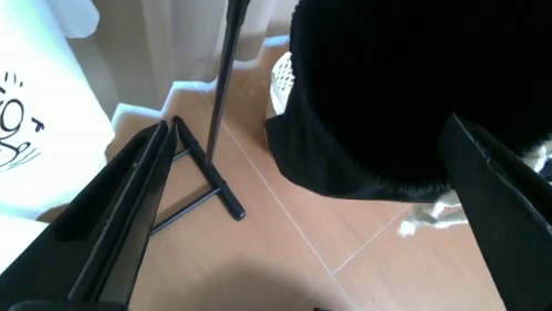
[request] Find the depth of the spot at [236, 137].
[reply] Around 50.7 inches.
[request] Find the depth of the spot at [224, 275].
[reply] Around 43.7 inches.
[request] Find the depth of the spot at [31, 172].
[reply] Around 21.3 inches.
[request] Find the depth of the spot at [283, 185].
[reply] Around 49.7 inches.
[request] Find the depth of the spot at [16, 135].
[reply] Around 18.6 inches.
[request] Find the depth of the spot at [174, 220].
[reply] Around 44.5 inches.
